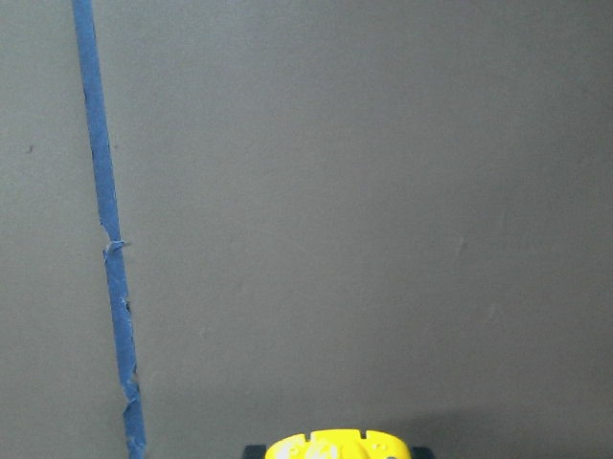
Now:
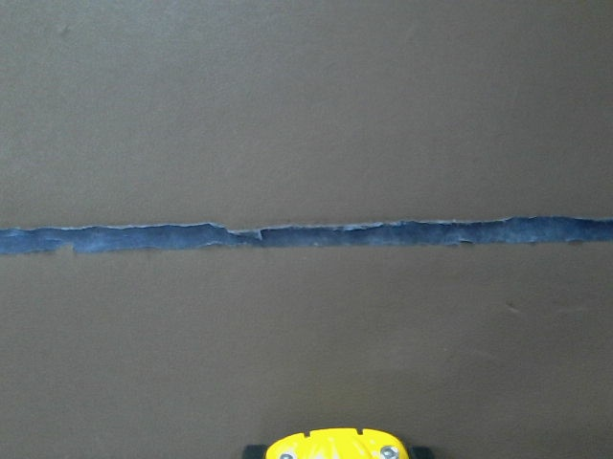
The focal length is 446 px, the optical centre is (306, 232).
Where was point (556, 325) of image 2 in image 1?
out of view
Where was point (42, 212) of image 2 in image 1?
out of view
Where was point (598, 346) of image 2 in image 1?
out of view
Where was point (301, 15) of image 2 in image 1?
[392, 300]
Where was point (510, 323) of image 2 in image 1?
out of view
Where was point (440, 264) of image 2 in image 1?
out of view
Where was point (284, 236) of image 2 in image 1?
out of view
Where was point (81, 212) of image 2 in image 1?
out of view
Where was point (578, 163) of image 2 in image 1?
out of view
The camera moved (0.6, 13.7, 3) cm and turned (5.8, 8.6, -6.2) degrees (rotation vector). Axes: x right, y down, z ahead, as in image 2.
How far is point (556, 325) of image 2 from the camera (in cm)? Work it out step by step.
Match in image 1: out of view, so can't triangulate
Depth by eye ≈ 15.9 cm
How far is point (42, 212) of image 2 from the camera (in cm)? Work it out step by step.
Match in image 1: out of view, so can't triangulate
Depth by eye ≈ 16.0 cm
